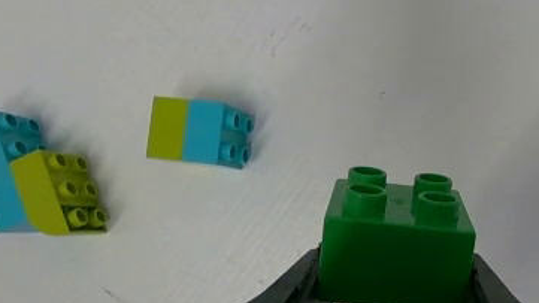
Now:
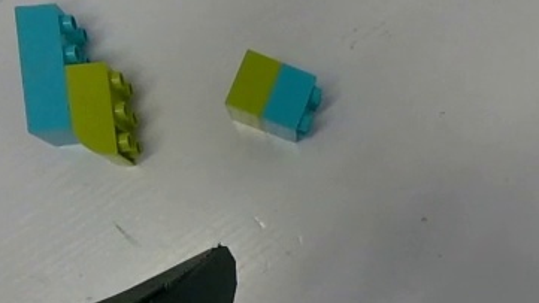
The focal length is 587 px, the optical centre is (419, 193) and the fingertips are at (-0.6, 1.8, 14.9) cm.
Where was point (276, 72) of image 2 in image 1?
[186, 111]
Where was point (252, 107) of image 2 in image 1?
[171, 153]
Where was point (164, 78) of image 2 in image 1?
[112, 142]
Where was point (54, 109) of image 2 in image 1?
[10, 205]
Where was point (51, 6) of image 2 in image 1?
out of view
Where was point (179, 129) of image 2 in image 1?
[137, 186]
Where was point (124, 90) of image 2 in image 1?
[69, 167]
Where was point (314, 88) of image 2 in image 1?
[227, 115]
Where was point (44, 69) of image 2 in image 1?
out of view
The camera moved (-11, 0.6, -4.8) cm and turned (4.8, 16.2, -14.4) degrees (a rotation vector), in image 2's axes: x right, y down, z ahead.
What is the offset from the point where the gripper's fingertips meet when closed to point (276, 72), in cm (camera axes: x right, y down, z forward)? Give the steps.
In image 1: (186, 111)
Lens distortion: small
With the camera's turn undone = (186, 111) rotated by (-4.8, -16.2, 14.4) degrees = (-2, 64)
Disparity in x = -2 - 276 = -278 px
Pixels from centre = -2 - 419 = -421 px
Depth = (focal length × move right - pixels from centre × move ahead) / disparity = (587 × (-11) - (-421) × (-4.8)) / (-278) = (-6457 - 2020.8) / (-278) = -8477.8 / (-278) = 30.5 cm
Right of the camera = (x - centre x) × depth / focal length = (276 - 419) × 30.5 / 587 = -7.4 cm
Down from the camera = (y - centre y) × depth / focal length = (72 - 193) × 30.5 / 587 = -6.3 cm
From the fingertips = (right, down, depth) - fingertips = (-7.4, -6.3, 30.5) - (-0.6, 1.8, 14.9) = (-6.8, -8.1, 15.6) cm
Between the fingers? no
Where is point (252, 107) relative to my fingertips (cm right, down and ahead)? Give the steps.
In image 1: (171, 153)
Lens distortion: small
With the camera's turn undone = (171, 153) rotated by (-4.8, -16.2, 14.4) degrees = (-37, 105)
Disparity in x = -37 - 252 = -289 px
Pixels from centre = -37 - 419 = -456 px
Depth = (focal length × move right - pixels from centre × move ahead) / disparity = (587 × (-11) - (-456) × (-4.8)) / (-289) = (-6457 - 2188.8) / (-289) = -8645.8 / (-289) = 29.9 cm
Right of the camera = (x - centre x) × depth / focal length = (252 - 419) × 29.9 / 587 = -8.5 cm
Down from the camera = (y - centre y) × depth / focal length = (107 - 193) × 29.9 / 587 = -4.4 cm
From the fingertips = (right, down, depth) - fingertips = (-8.5, -4.4, 29.9) - (-0.6, 1.8, 14.9) = (-7.9, -6.2, 15.0) cm
Between the fingers? no
